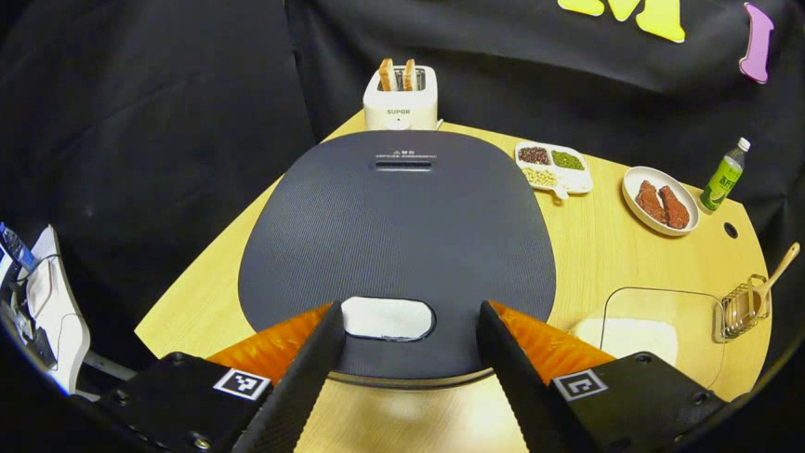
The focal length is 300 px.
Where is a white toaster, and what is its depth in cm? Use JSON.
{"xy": [401, 96], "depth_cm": 41.4}
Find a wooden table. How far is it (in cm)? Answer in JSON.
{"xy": [617, 250], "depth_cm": 34.9}
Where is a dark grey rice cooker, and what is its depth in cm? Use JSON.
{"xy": [397, 231], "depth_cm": 19.2}
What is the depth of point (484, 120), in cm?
71.1
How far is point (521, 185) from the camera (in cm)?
22.0
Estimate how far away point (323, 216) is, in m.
0.20
